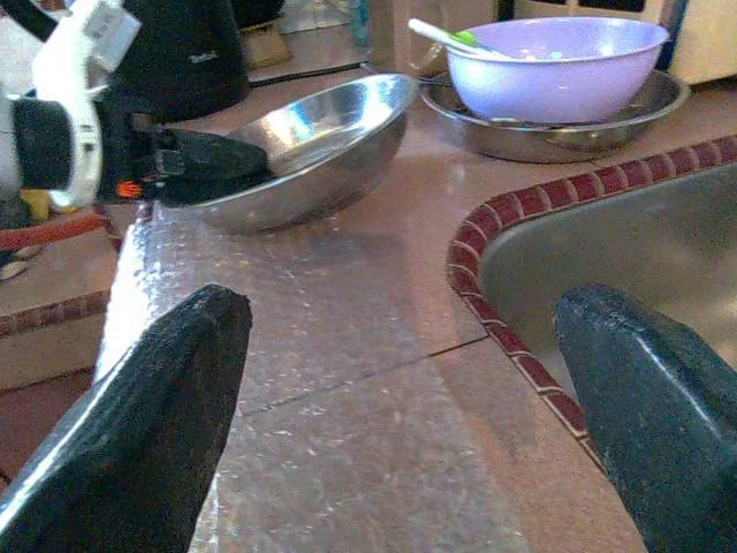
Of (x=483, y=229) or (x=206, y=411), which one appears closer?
(x=206, y=411)

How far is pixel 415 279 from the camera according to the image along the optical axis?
0.22 m

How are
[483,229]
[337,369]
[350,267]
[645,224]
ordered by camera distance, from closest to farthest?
[337,369]
[350,267]
[483,229]
[645,224]

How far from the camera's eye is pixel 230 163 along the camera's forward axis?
0.974 ft

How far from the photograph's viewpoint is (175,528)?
0.212 ft

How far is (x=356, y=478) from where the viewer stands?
0.14m

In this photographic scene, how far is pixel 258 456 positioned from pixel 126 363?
9.1 centimetres

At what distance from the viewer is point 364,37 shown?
0.66 metres

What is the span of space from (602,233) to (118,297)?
288mm

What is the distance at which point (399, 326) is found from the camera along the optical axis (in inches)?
7.49

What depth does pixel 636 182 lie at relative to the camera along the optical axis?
11.48 inches

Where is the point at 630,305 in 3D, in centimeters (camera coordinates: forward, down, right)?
(8.1, 0.6, 4.6)

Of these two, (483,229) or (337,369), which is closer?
(337,369)

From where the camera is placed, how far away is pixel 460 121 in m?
0.30

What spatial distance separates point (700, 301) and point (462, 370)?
29.7 centimetres

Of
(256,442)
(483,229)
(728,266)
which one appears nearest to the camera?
(256,442)

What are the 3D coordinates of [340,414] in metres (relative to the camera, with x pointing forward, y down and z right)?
(0.156, 0.048, -0.009)

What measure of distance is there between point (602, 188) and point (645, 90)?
0.10 meters

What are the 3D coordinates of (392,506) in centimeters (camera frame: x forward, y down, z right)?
(12.9, 6.6, 0.7)

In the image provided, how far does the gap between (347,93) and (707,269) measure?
0.987 ft

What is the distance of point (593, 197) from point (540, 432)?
7.43 inches

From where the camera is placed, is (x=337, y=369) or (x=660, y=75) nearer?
(x=337, y=369)

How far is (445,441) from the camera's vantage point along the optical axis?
0.476 feet
